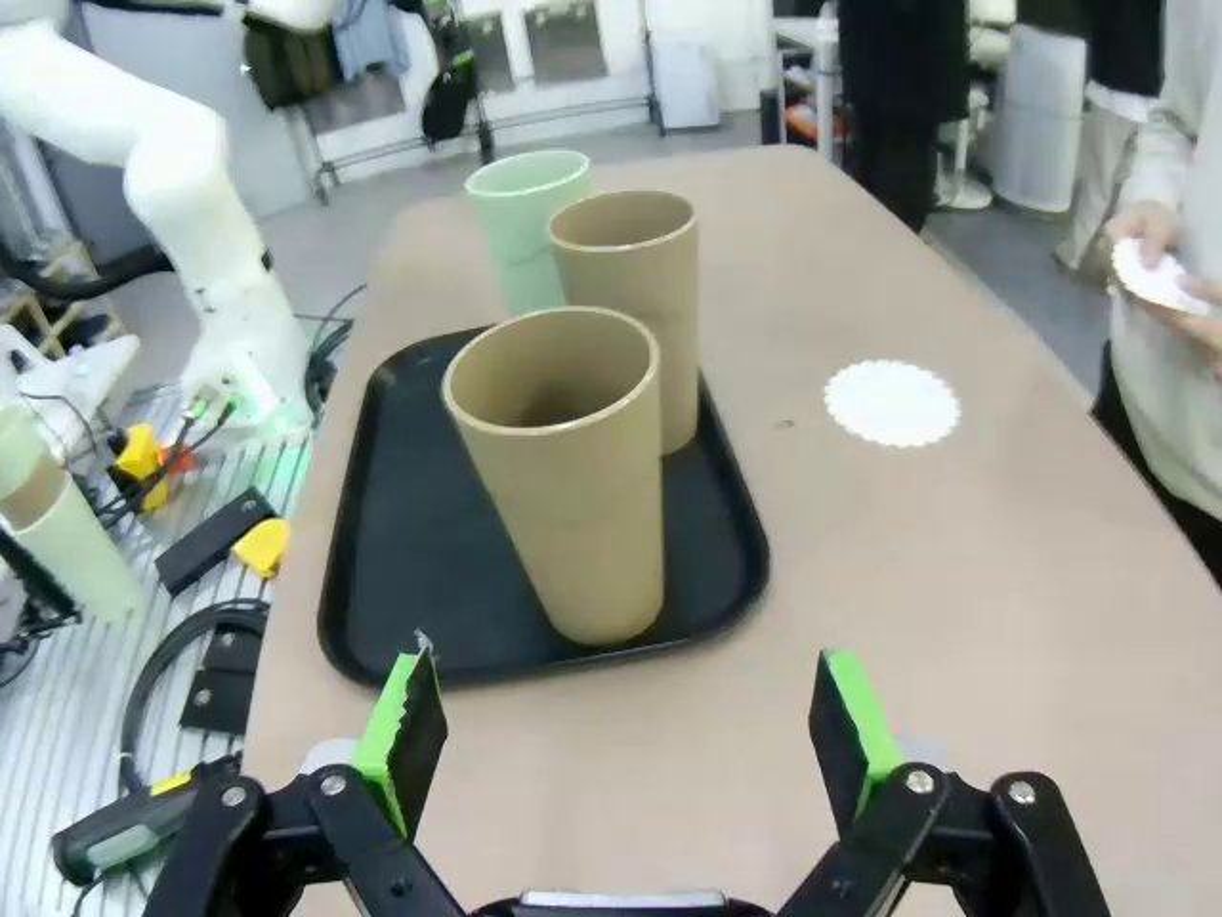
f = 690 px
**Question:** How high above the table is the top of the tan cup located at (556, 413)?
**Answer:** Measured up from the table, the highest point of the tan cup located at (556, 413) is at 16.0 cm.

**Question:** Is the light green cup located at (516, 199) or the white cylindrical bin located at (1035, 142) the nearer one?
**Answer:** Of the light green cup located at (516, 199) and the white cylindrical bin located at (1035, 142), the one in front from the camera's view is the light green cup.

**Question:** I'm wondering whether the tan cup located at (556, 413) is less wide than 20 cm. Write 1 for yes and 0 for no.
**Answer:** 1

